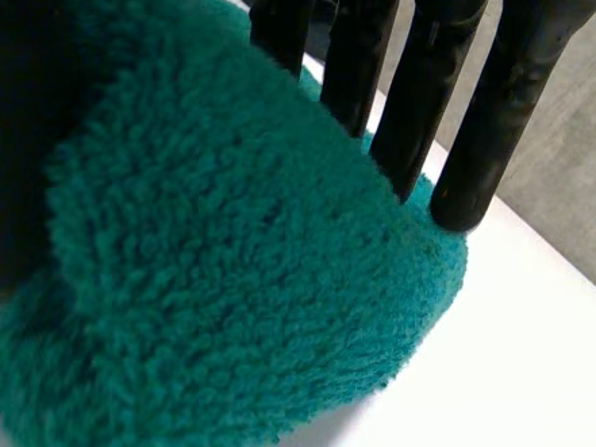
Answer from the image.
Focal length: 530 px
How far is the surface at (503, 400) located from the surface at (472, 58) in m? Number only.
=> 0.517
Can you tell how far the surface at (581, 195) is from the camera in m? Number only.
=> 0.577
Say the depth of the surface at (393, 150). (Unit: m) Number only.
=> 0.137
Give me the range from the camera to the surface at (472, 58). (Unit: m) Number only.
=> 0.640
The surface at (485, 266) or the surface at (514, 374), which one's closer?
=> surface at (514, 374)
What distance separates the surface at (485, 266) from the surface at (480, 250) in m? Number only.
=> 0.026
The surface at (480, 250) — depth in m? Number only.
=> 0.368
What depth does the camera see the surface at (503, 400) at in m? Number only.
=> 0.212
